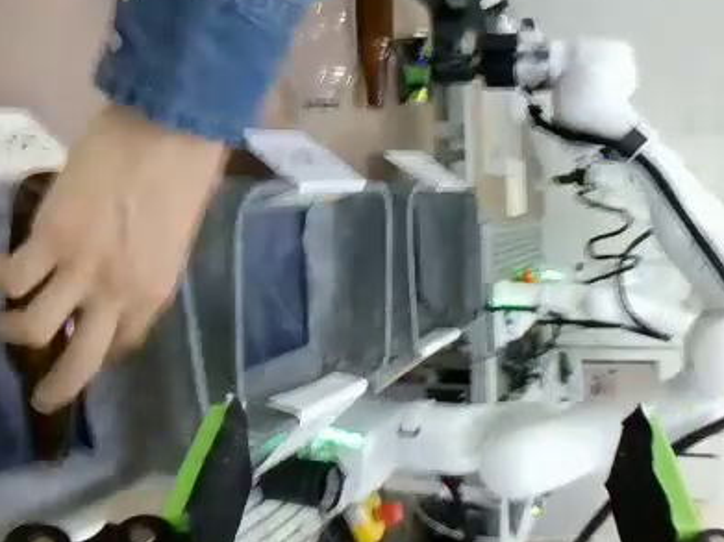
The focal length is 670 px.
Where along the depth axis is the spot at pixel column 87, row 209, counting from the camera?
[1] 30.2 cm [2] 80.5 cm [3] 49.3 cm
[1] 30.2 cm
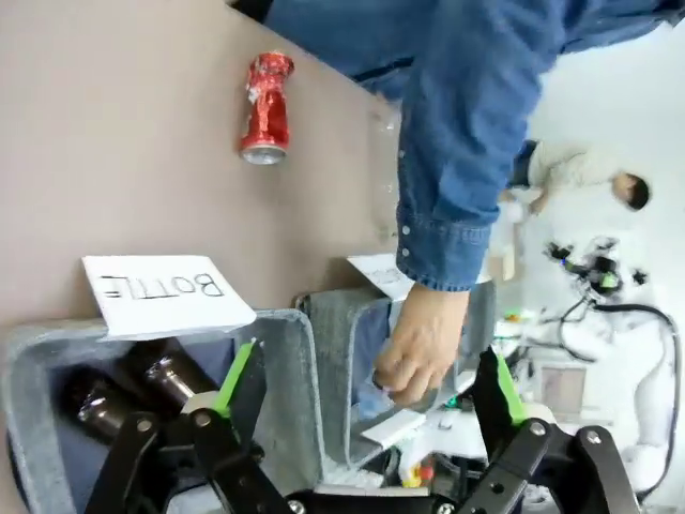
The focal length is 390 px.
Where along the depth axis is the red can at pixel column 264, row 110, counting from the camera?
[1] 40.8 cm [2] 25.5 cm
[1] 40.8 cm
